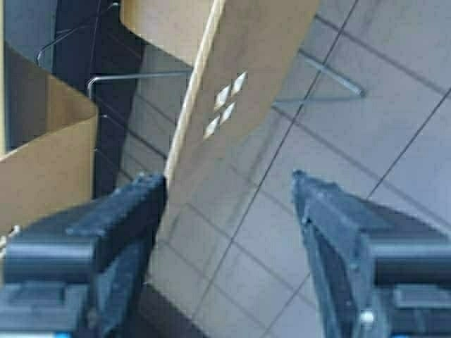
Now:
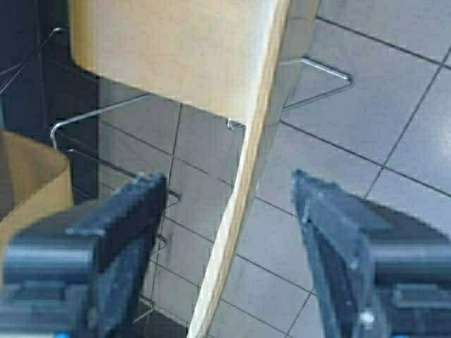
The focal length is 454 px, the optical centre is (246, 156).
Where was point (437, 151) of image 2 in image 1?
[431, 177]
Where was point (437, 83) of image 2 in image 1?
[441, 112]
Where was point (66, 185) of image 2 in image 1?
[91, 129]
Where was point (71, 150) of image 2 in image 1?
[105, 116]
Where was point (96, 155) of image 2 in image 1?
[126, 125]
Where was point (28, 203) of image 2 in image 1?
[56, 134]
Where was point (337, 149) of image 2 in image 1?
[340, 158]
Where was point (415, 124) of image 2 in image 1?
[415, 147]
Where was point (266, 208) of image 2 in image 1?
[267, 203]
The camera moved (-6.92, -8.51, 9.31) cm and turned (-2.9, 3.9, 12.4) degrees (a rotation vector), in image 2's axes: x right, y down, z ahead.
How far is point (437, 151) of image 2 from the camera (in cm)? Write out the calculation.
Match in image 1: (431, 177)
Lens distortion: small
With the camera's turn undone = (431, 177) rotated by (2.9, -3.9, -12.4) degrees = (394, 118)
Disparity in x = 394 - 437 = -43 px
Pixels from centre = 394 - 246 = 148 px
Depth = (focal length * move right - pixels from centre * move ahead) / disparity = (454 * (-6.92) - 148 * 9.31) / (-43) = (-3141.68 - 1377.88) / (-43) = -4519.56 / (-43) = 105.1 cm
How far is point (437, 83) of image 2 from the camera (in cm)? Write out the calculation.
Match in image 1: (441, 112)
Lens distortion: small
With the camera's turn undone = (441, 112) rotated by (2.9, -3.9, -12.4) degrees = (391, 53)
Disparity in x = 391 - 437 = -46 px
Pixels from centre = 391 - 246 = 145 px
Depth = (focal length * move right - pixels from centre * move ahead) / disparity = (454 * (-6.92) - 145 * 9.31) / (-46) = (-3141.68 - 1349.95) / (-46) = -4491.63 / (-46) = 97.6 cm
